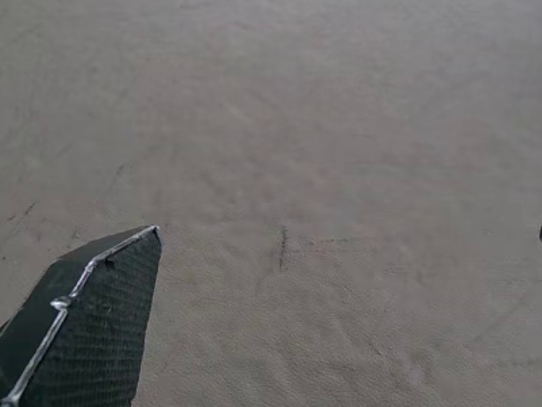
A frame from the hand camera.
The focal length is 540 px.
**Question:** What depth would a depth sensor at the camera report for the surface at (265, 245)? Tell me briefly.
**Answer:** 13.9 cm, roughly.

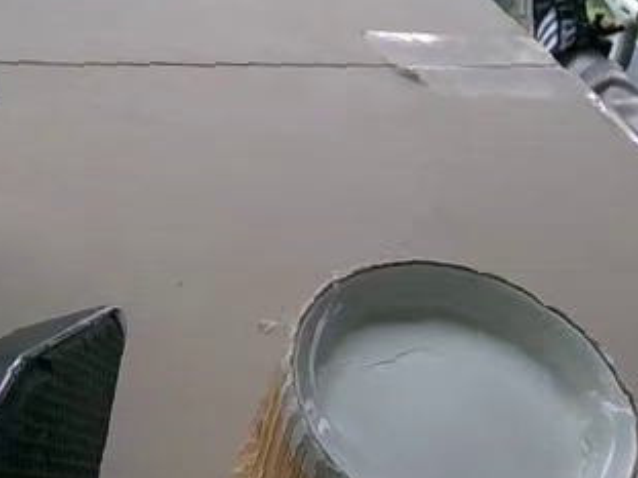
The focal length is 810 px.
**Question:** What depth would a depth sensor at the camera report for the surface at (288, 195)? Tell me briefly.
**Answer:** 27.5 cm, roughly.

